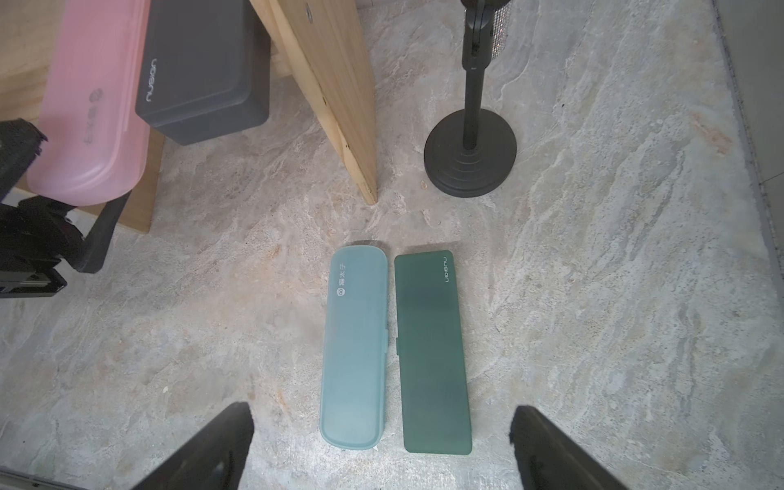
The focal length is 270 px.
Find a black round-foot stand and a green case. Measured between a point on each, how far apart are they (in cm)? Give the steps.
Black round-foot stand: pixel (466, 172), depth: about 34.2 cm
Green case: pixel (434, 390), depth: about 29.7 cm
Offset in the image plane: about 23.8 cm
Depth offset = 34.2 - 29.7 = 4.5 cm
Total distance = sqrt(offset in the image plane^2 + depth offset^2) = sqrt(23.8^2 + 4.5^2) = 24.2 cm
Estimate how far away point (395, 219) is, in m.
0.367
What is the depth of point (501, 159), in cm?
33.7
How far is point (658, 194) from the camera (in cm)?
30.4
